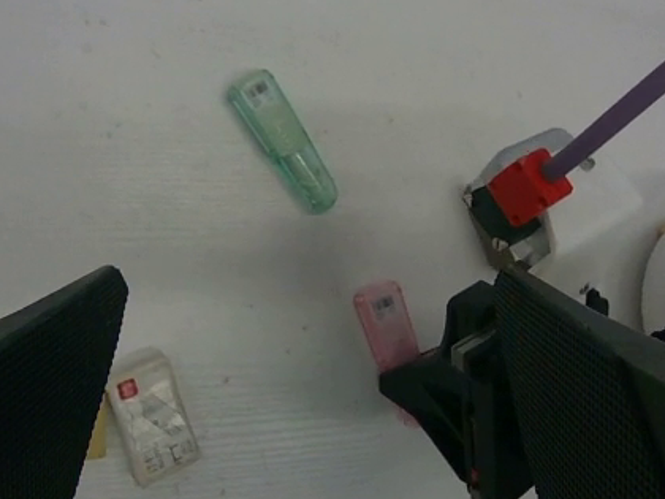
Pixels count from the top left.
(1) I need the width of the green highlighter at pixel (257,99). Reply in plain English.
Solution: The green highlighter at pixel (257,99) has a width of 24 millimeters.
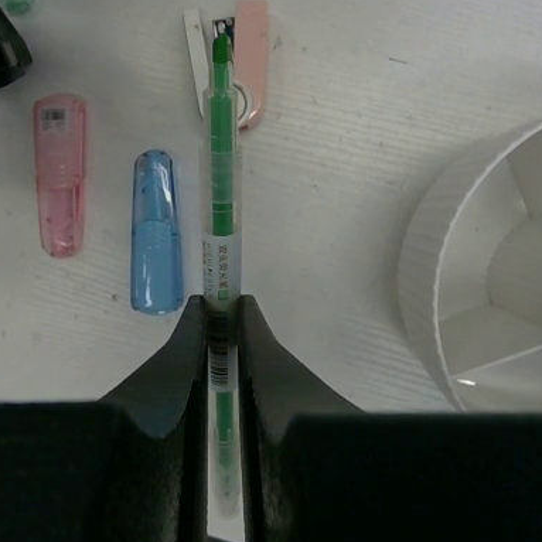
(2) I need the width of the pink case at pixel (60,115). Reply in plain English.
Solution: The pink case at pixel (60,115) has a width of 25 millimeters.
